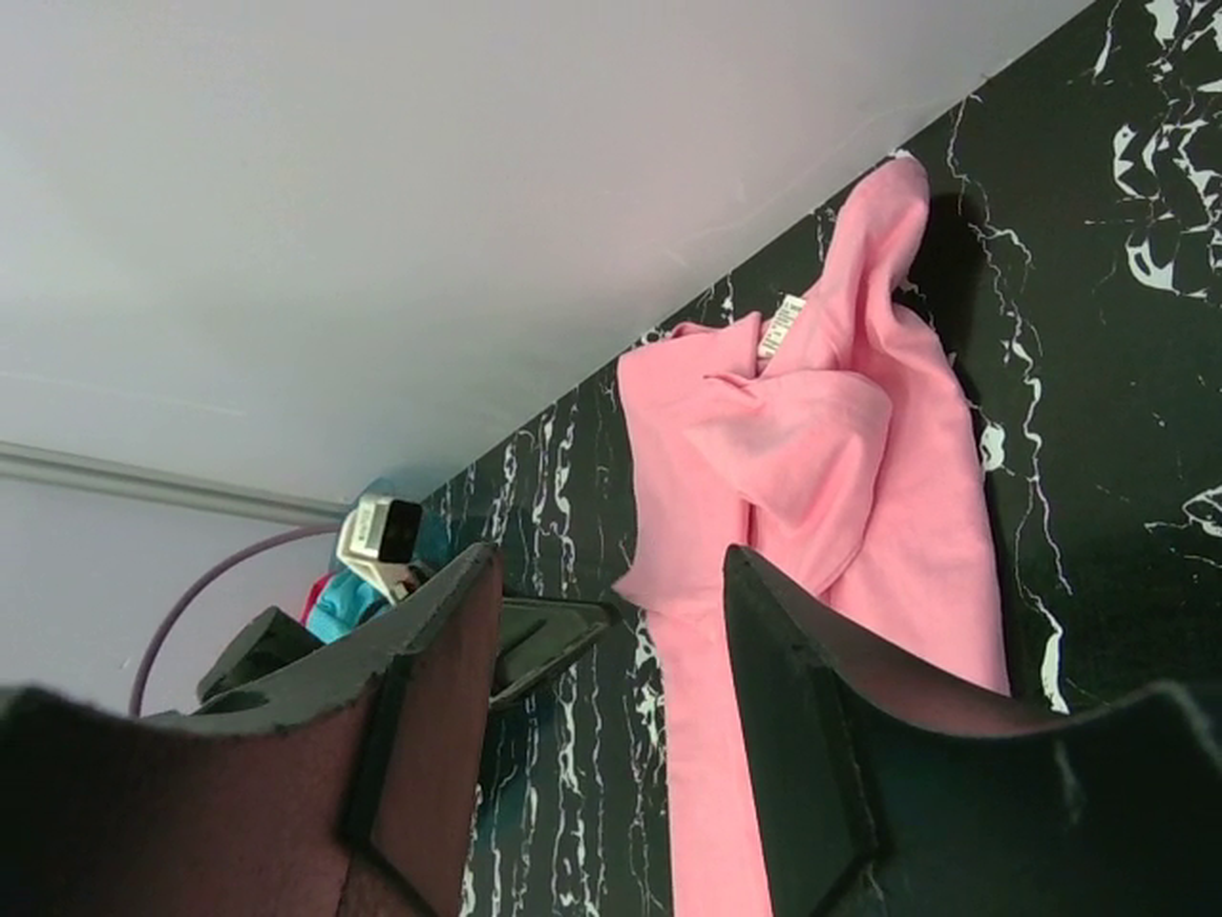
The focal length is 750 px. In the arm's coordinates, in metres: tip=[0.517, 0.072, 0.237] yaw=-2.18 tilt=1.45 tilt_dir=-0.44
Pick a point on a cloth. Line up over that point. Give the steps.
Cloth: at (825, 457)
Spot straight below the gripper: (1128, 686)
Gap right in the picture ~ -0.078 m
Gap up in the picture ~ 0.113 m
Picture right, in the arm's axes = (cos(yaw), sin(yaw)) = (cos(-2.18), sin(-2.18)) = (-0.572, -0.820)
Picture up, in the arm's axes = (-sin(yaw), cos(yaw)) = (0.820, -0.572)
Move = gap right * picture right + gap up * picture up = -0.078 * (-0.572, -0.820) + 0.113 * (0.820, -0.572) = (0.137, -0.001) m
Target = tip + move = (0.517, 0.072) + (0.137, -0.001) = (0.654, 0.071) m
Length of the move = sqrt(0.137**2 + (-0.001)**2) = 0.137 m
Lined up already (within 0.02 m)? 0.137 >= 0.02, so no
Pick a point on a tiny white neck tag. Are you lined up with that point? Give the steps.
Tiny white neck tag: at (770, 342)
Spot straight below the gripper: (1128, 686)
Gap right in the picture ~ -0.126 m
Gap up in the picture ~ 0.221 m
Picture right, in the arm's axes = (cos(yaw), sin(yaw)) = (cos(-2.18), sin(-2.18)) = (-0.572, -0.820)
Picture up, in the arm's axes = (-sin(yaw), cos(yaw)) = (0.820, -0.572)
Move = gap right * picture right + gap up * picture up = -0.126 * (-0.572, -0.820) + 0.221 * (0.820, -0.572) = (0.253, -0.023) m
Target = tip + move = (0.517, 0.072) + (0.253, -0.023) = (0.770, 0.049) m
Length of the move = sqrt(0.253**2 + (-0.023)**2) = 0.254 m
Lined up (within 0.02 m)? 0.254 >= 0.02, so no
